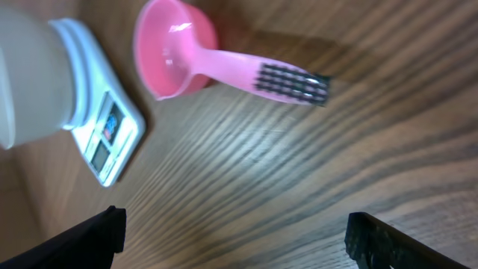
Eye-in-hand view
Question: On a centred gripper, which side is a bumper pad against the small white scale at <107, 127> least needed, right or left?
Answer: right

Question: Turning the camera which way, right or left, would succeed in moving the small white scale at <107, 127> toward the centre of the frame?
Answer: left

